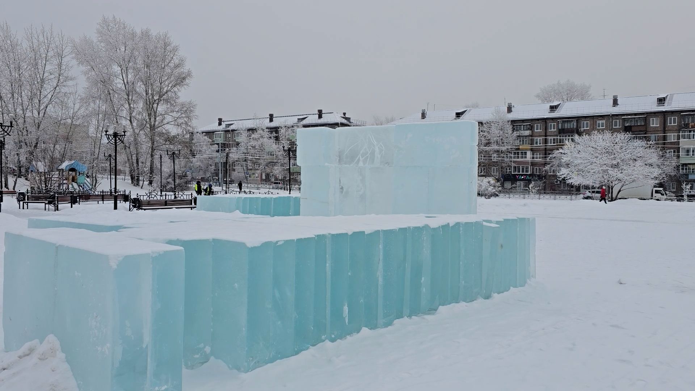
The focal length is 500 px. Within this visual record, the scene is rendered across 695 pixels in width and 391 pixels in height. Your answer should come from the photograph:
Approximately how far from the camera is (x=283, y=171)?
6088 centimetres

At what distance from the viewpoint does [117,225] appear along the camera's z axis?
18.7 ft

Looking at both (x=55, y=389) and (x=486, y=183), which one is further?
(x=486, y=183)

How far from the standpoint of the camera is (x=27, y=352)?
13.4 ft

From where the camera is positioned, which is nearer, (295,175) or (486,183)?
(486,183)

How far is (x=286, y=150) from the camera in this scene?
58.8 meters

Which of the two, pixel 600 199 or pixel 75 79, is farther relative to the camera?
pixel 75 79

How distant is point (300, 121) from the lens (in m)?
70.7

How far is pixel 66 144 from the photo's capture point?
133 feet

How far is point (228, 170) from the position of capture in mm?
73250

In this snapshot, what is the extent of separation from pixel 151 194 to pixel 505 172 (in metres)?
42.6

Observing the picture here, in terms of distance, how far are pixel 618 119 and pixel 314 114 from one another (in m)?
38.4

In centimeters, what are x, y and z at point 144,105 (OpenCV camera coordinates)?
(-1655, -738, 4094)

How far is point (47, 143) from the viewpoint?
3844 cm

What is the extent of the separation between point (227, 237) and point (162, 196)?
2764 cm

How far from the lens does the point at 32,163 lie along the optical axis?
37.1 meters

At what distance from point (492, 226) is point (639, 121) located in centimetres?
5370

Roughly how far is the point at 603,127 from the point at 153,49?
4517 cm

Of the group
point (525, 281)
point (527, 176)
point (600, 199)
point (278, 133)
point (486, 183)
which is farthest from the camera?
point (278, 133)

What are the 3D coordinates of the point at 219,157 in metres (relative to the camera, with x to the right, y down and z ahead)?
(-14.31, -4.24, 56.19)

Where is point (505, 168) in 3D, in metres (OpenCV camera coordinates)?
(18.79, -3.21, 59.72)

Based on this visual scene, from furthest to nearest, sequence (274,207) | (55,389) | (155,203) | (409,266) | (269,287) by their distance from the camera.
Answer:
(155,203) → (274,207) → (409,266) → (269,287) → (55,389)

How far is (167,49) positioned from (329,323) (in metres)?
41.4
